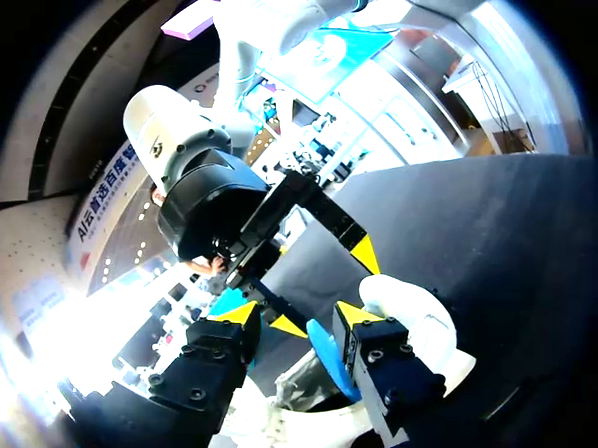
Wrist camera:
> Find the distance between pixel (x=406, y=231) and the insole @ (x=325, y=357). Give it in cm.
In the real scene, pixel (x=406, y=231) and the insole @ (x=325, y=357) are separated by 28.5 centimeters, point to point.
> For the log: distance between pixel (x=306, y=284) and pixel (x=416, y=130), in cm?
The actual distance between pixel (x=306, y=284) and pixel (x=416, y=130) is close to 319.4 centimeters.
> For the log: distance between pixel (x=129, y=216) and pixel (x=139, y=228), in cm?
In the real scene, pixel (x=129, y=216) and pixel (x=139, y=228) are separated by 75.0 centimeters, point to point.
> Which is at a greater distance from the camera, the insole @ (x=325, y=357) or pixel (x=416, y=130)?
Between the insole @ (x=325, y=357) and pixel (x=416, y=130), the greater distance from the camera belongs to pixel (x=416, y=130).
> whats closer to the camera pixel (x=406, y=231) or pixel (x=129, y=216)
Between pixel (x=406, y=231) and pixel (x=129, y=216), the one closer to the camera is pixel (x=406, y=231).
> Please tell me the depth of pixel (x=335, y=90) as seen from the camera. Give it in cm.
Pixel (x=335, y=90) appears at a camera distance of 117.9 centimeters.
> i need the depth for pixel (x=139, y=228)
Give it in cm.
The image puts pixel (x=139, y=228) at a depth of 502.1 centimeters.
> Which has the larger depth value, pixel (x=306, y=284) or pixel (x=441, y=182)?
Measured from the camera, the farther of pixel (x=306, y=284) and pixel (x=441, y=182) is pixel (x=306, y=284).
